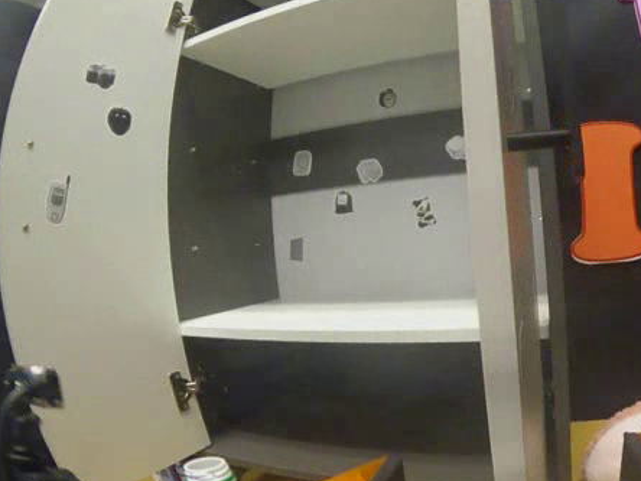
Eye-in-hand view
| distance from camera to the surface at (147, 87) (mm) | 601 |
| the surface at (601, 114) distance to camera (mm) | 751 |
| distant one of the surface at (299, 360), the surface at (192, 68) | surface at (299, 360) |
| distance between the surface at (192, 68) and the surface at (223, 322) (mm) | 438 |
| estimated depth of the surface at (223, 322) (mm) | 654 |
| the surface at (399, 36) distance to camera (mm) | 655 |
